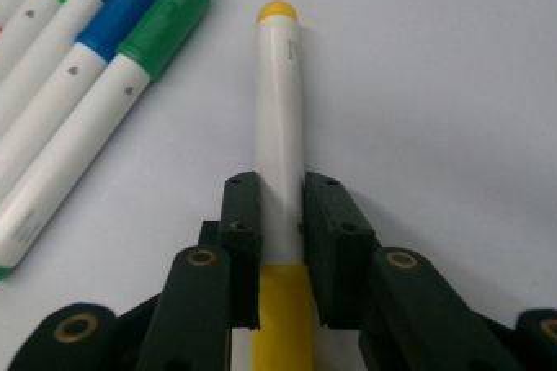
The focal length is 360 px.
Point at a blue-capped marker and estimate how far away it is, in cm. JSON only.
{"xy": [82, 64], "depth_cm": 13.0}
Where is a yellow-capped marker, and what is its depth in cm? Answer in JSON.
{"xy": [281, 340], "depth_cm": 8.1}
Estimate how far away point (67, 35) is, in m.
0.136
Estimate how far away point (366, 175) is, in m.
0.118
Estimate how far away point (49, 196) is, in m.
0.119
